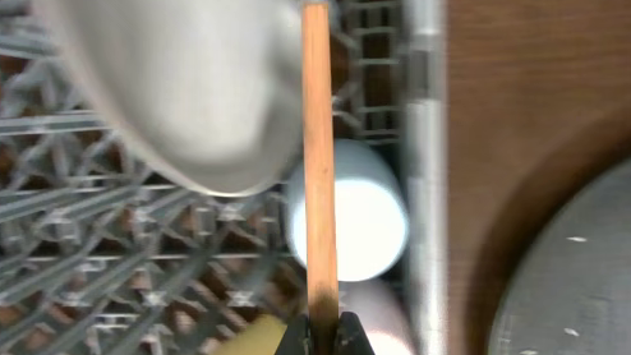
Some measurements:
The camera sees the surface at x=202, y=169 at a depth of 188 mm.
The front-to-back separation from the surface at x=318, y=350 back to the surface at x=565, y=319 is 211 mm.
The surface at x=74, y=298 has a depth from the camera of 344 mm.
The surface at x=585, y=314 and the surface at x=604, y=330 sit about 19 mm from each other.
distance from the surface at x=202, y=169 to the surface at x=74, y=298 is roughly 238 mm
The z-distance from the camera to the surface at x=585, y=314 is 299 mm.
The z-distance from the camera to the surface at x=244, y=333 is 260 mm.
